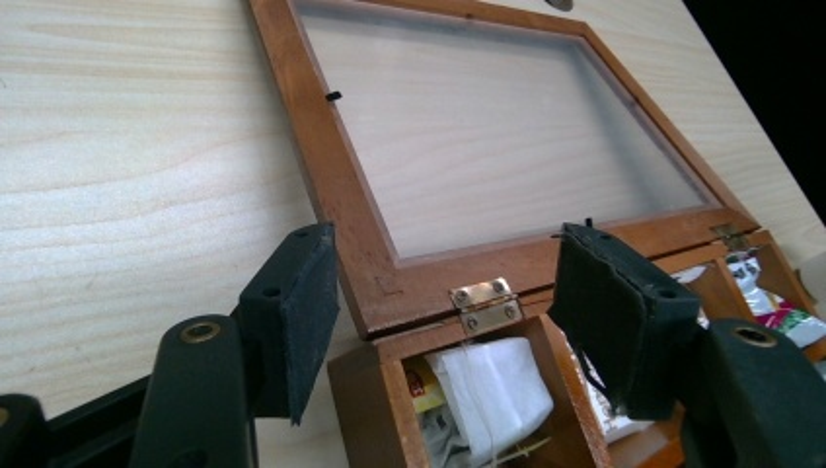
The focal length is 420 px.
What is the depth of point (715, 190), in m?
0.256
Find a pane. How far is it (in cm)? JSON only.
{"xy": [509, 145], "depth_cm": 25.6}
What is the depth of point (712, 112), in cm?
41.3
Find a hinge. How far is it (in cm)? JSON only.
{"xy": [486, 301], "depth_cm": 14.1}
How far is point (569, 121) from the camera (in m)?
0.295
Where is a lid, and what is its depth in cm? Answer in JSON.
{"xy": [484, 131], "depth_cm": 25.0}
